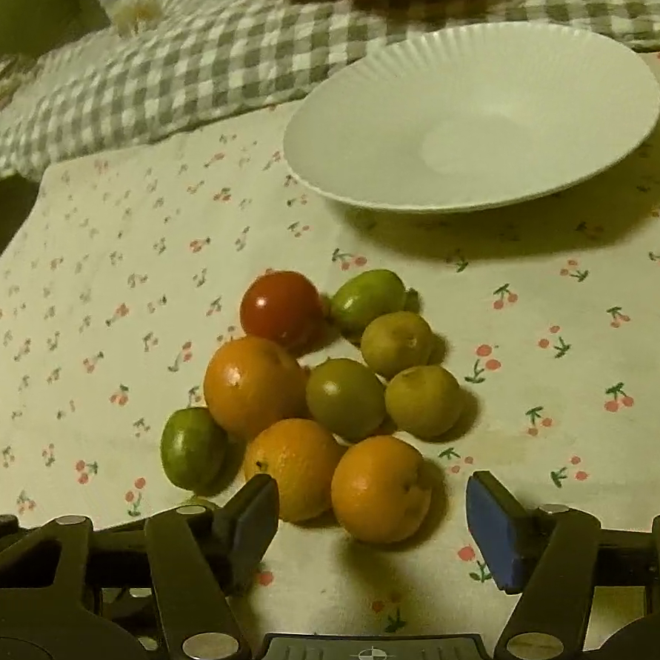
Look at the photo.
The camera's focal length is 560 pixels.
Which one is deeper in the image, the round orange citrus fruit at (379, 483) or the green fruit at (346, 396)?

green fruit

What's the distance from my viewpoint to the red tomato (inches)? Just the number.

9.2

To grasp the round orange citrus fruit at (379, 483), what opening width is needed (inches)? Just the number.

1.3

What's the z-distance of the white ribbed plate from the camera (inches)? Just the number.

12.6

